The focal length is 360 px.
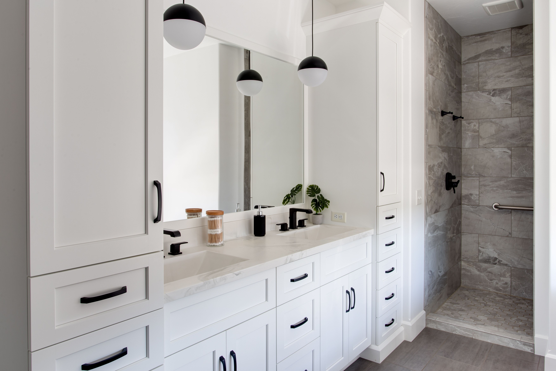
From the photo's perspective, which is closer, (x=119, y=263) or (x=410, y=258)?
(x=119, y=263)

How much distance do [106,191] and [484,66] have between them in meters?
4.05

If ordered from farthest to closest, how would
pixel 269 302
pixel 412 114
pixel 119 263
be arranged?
pixel 412 114, pixel 269 302, pixel 119 263

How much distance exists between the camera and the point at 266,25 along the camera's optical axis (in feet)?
7.91

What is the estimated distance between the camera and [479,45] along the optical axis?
3811 millimetres

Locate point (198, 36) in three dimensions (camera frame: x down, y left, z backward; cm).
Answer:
(-66, 35, -159)

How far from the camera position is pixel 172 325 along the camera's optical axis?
126cm

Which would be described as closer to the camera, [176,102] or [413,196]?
[176,102]

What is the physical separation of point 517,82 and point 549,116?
1462 mm

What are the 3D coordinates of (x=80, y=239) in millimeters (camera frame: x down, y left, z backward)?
(152, 560, -1010)

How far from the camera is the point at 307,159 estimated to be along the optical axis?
9.23 feet

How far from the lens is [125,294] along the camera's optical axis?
110cm

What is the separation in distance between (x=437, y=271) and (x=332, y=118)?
6.01 feet

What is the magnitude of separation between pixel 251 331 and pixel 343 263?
0.86m

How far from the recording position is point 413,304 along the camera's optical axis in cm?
292

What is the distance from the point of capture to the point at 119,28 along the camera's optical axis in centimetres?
108

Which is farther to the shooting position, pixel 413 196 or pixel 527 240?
pixel 527 240

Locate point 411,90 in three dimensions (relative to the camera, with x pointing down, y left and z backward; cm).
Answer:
(-76, -107, -285)

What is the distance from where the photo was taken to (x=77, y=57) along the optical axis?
99cm

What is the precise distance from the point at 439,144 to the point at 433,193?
1.60 ft

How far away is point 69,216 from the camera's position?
987 mm

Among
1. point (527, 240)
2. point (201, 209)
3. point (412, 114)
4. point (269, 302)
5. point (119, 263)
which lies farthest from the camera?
point (527, 240)

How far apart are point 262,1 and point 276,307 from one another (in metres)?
1.92
